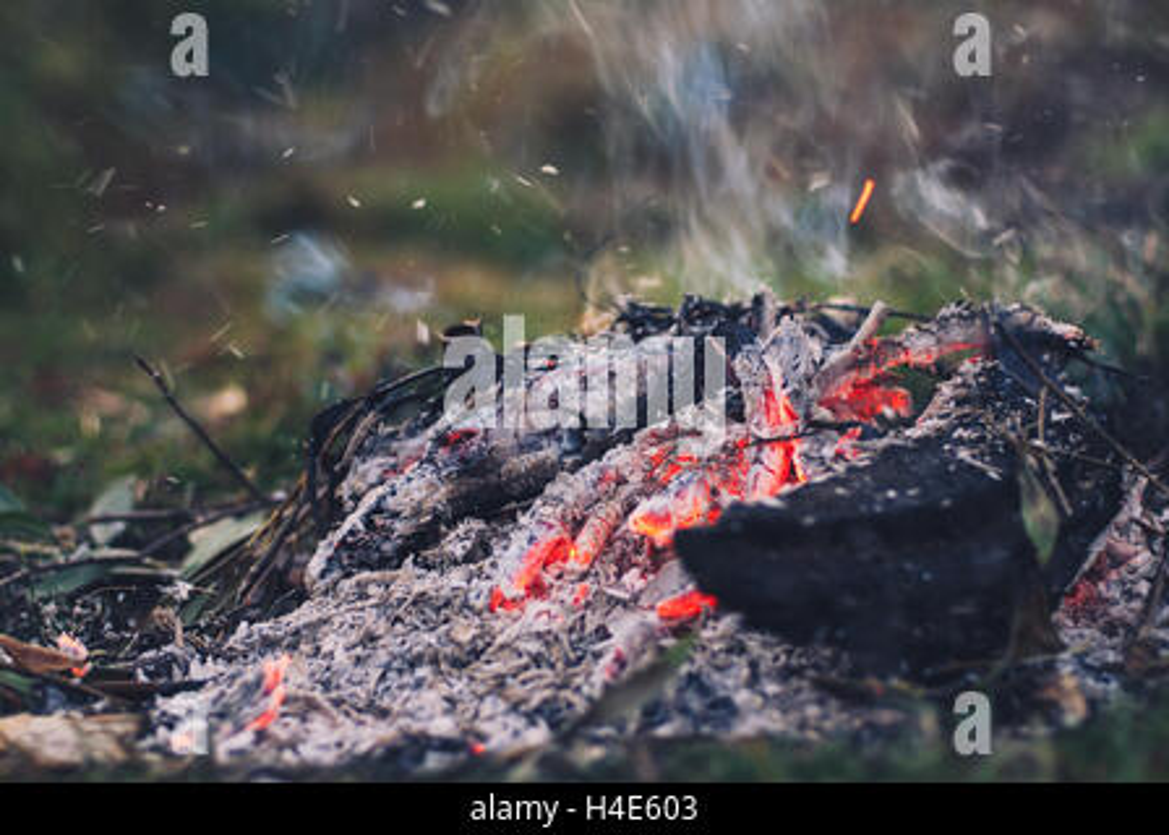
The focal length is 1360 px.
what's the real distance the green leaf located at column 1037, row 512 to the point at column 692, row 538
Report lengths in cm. 17.3
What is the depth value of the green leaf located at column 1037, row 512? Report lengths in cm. 66.5
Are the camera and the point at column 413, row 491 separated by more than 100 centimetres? No
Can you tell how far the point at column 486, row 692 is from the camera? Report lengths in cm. 67.7
